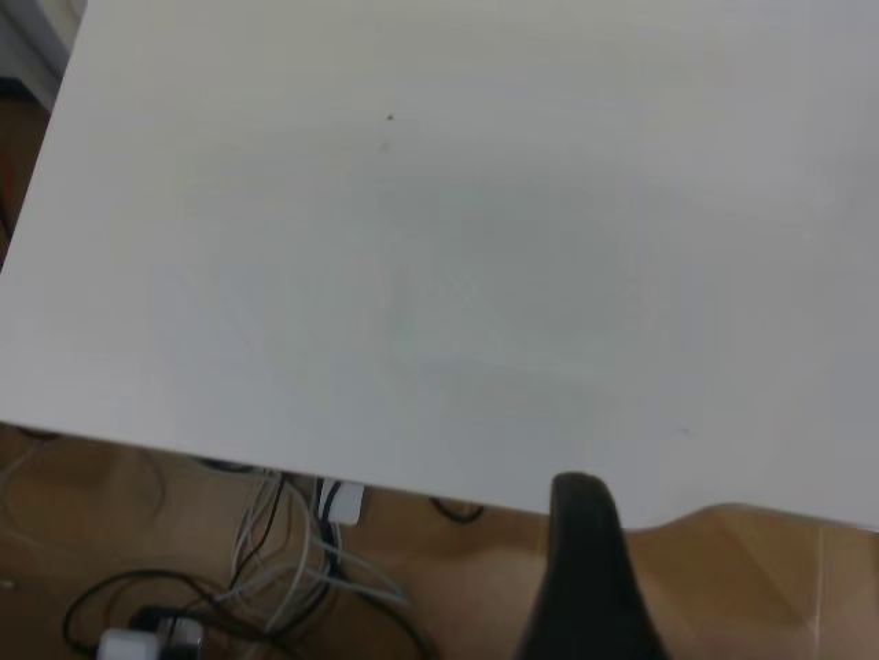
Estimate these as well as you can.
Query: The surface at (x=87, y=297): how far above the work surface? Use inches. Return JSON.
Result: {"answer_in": 0.0}
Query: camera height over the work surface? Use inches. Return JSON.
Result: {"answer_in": 19.2}
